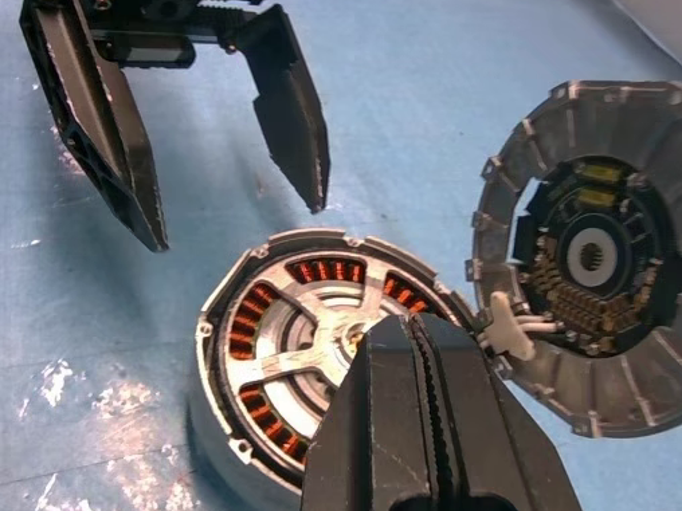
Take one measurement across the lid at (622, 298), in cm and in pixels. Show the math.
Actual size ≈ 8.6 cm
Edges: (622, 82), (622, 436)
Size in the image = 436 - 82 = 354 px
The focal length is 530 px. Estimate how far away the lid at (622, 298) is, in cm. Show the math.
Depth = focal length · actual size / size in the image = 530 · 8.6 / 354 = 12.9 cm
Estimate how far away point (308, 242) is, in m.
0.181
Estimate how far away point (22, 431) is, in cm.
14.8
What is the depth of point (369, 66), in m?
0.346
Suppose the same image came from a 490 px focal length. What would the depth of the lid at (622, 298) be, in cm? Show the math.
Depth = focal length · actual size / size in the image = 490 · 8.6 / 354 = 11.9 cm
